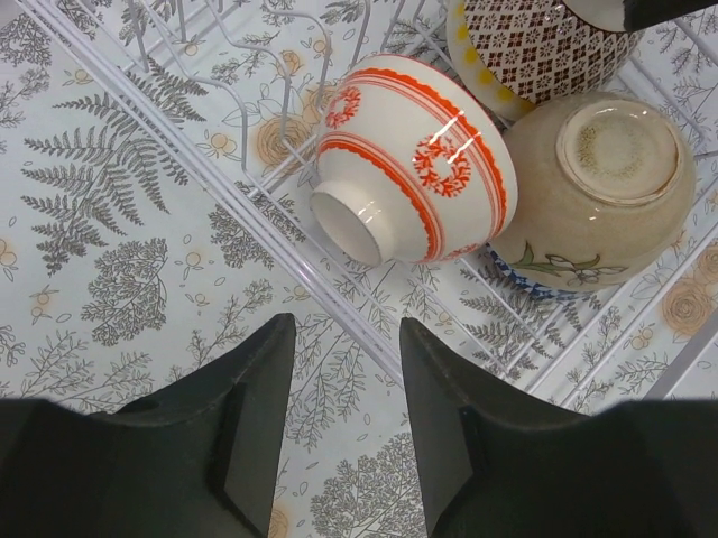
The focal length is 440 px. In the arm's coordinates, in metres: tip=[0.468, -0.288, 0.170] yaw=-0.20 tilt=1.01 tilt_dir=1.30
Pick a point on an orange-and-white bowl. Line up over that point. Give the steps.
Orange-and-white bowl: pixel (410, 157)
Going straight down, the gripper lands at: (322, 327)
Gap right in the picture ≈ 0.030 m
Gap up in the picture ≈ 0.071 m
Picture right, in the arm's axes = (cos(yaw), sin(yaw)) = (cos(-0.20), sin(-0.20)) = (0.980, -0.199)
Picture up, in the arm's axes = (-sin(yaw), cos(yaw)) = (0.199, 0.980)
Move = gap right × picture right + gap up × picture up = 0.030 × (0.980, -0.199) + 0.071 × (0.199, 0.980) = (0.044, 0.064) m
New position = tip + move = (0.468, -0.288) + (0.044, 0.064) = (0.512, -0.224) m
Length of the move = √(0.044² + 0.064²) = 0.078 m
Lined up to begin with (within 0.02 m)? 0.078 ≥ 0.02, so no
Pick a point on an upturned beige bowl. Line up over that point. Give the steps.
Upturned beige bowl: pixel (606, 191)
Going straight down, the gripper lands at: (322, 327)
Gap right in the picture ≈ 0.131 m
Gap up in the picture ≈ 0.066 m
Picture right, in the arm's axes = (cos(yaw), sin(yaw)) = (cos(-0.20), sin(-0.20)) = (0.980, -0.199)
Picture up, in the arm's axes = (-sin(yaw), cos(yaw)) = (0.199, 0.980)
Move = gap right × picture right + gap up × picture up = 0.131 × (0.980, -0.199) + 0.066 × (0.199, 0.980) = (0.142, 0.039) m
New position = tip + move = (0.468, -0.288) + (0.142, 0.039) = (0.610, -0.249) m
Length of the move = √(0.142² + 0.039²) = 0.147 m
Lined up to begin with (within 0.02 m)? 0.147 ≥ 0.02, so no
